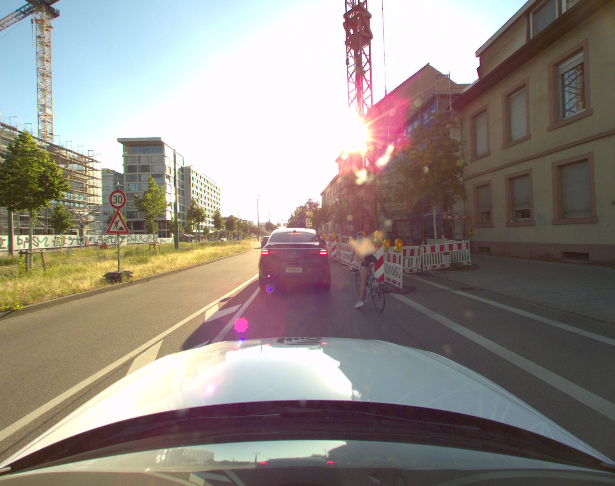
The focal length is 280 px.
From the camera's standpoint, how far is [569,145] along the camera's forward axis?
10.2 meters

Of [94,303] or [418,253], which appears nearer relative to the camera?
[94,303]

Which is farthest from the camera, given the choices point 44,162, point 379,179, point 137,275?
point 379,179

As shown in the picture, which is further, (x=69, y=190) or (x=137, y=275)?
(x=69, y=190)

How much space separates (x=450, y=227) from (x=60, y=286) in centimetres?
1969

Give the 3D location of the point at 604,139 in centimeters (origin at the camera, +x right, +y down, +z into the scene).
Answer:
(939, -327, 913)

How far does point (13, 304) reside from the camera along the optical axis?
5.41 metres

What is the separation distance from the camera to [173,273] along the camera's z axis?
10783 millimetres

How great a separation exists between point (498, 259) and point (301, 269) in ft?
33.6

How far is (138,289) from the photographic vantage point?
312 inches

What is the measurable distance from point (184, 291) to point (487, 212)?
53.1ft

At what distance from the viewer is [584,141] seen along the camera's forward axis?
969cm

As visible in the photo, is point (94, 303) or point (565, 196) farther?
point (565, 196)

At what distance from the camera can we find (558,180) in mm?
10760

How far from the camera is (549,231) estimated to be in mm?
11196

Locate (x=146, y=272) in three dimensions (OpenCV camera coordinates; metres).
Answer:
(-5.98, 1.06, 10.01)

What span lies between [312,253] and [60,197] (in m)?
11.1

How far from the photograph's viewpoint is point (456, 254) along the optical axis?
1149 centimetres

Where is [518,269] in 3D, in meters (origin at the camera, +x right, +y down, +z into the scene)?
(7.31, 0.88, 10.04)

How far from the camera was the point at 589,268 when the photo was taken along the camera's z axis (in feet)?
30.3

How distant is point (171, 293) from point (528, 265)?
40.2 ft

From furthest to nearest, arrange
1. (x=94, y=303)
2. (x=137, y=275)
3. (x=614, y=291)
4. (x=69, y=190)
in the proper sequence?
1. (x=69, y=190)
2. (x=137, y=275)
3. (x=614, y=291)
4. (x=94, y=303)

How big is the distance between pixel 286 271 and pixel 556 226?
35.1ft
